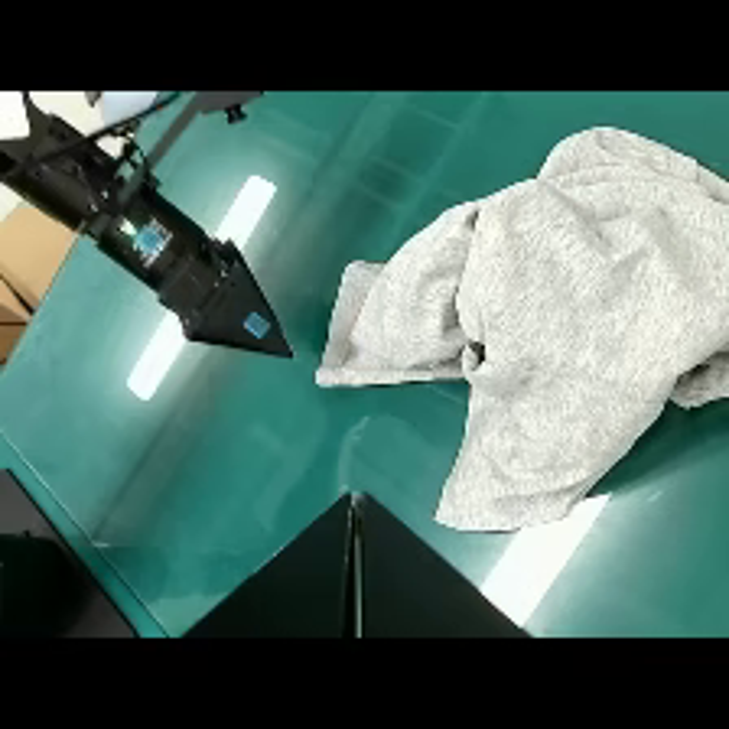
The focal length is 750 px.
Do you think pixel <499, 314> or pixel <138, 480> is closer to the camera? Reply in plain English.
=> From the camera's viewpoint, the closer of pixel <499, 314> and pixel <138, 480> is pixel <499, 314>.
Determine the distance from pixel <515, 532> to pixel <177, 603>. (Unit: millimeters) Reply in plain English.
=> The Euclidean distance from pixel <515, 532> to pixel <177, 603> measures 305 mm.
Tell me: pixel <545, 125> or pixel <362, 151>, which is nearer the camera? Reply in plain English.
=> In the comparison between pixel <545, 125> and pixel <362, 151>, the closer to the camera is pixel <545, 125>.
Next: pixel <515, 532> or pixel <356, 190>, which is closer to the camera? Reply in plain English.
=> Checking pixel <515, 532> against pixel <356, 190>, the one with less depth is pixel <515, 532>.
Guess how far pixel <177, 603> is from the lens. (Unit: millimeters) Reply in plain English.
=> Pixel <177, 603> is at a depth of 644 mm.
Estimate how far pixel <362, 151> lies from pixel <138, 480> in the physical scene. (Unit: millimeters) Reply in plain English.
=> distance from pixel <138, 480> to pixel <362, 151> is roughly 362 mm
